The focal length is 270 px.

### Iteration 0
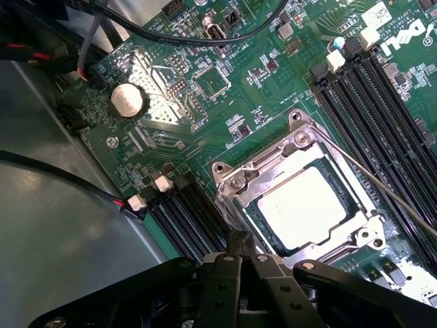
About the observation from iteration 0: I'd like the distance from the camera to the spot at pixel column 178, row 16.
About 15.6 cm.

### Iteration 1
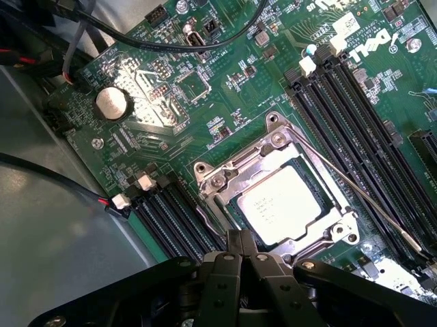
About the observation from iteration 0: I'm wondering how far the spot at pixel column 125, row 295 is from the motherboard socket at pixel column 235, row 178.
About 9.4 cm.
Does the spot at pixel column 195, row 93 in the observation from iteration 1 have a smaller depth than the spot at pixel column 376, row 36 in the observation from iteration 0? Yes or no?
No.
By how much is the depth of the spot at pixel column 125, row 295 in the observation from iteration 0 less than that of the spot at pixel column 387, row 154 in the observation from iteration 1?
8.2 cm.
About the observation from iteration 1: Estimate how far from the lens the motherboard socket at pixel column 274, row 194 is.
About 16.6 cm.
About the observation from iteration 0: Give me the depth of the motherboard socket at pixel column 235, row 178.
About 16.1 cm.
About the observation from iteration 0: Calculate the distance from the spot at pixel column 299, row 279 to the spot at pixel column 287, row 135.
About 8.3 cm.
